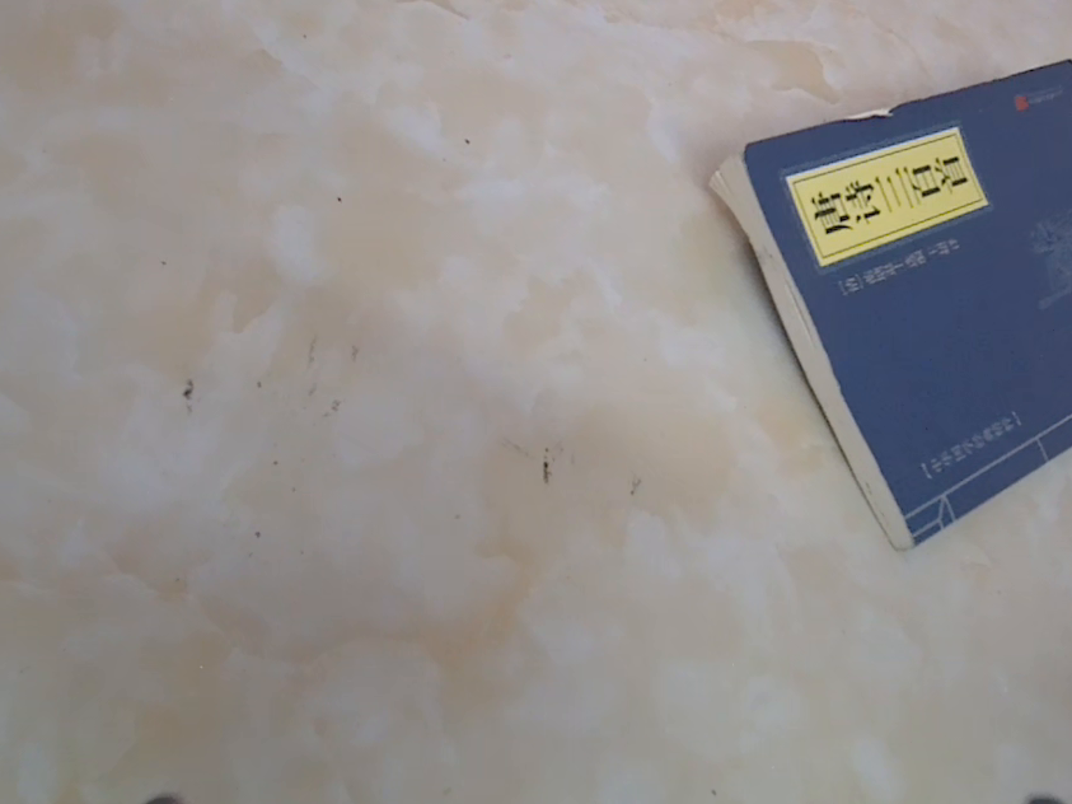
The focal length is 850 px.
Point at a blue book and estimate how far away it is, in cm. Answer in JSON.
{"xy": [987, 316], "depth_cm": 30.3}
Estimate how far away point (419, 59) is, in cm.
29.0
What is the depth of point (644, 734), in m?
0.22
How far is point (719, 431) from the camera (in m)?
0.26
